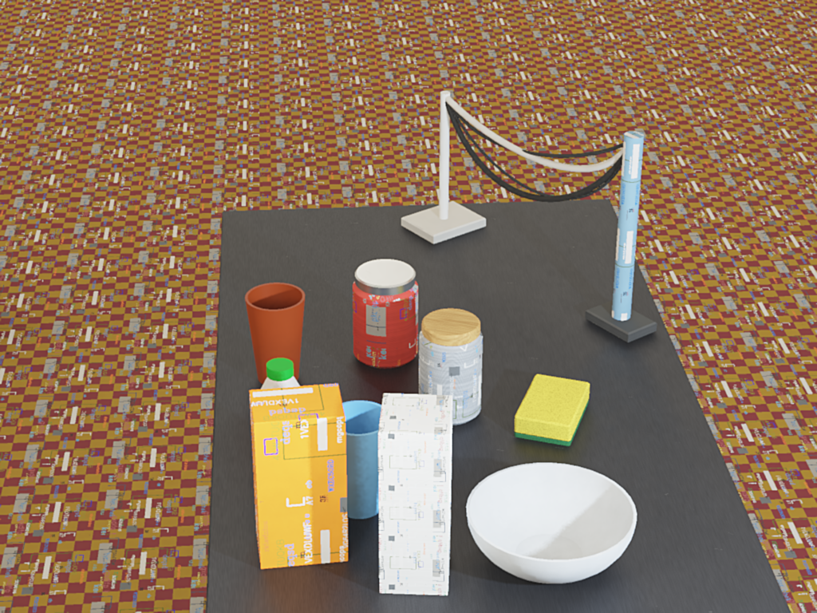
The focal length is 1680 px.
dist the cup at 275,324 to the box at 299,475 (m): 0.36
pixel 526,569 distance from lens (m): 1.69
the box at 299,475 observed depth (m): 1.71
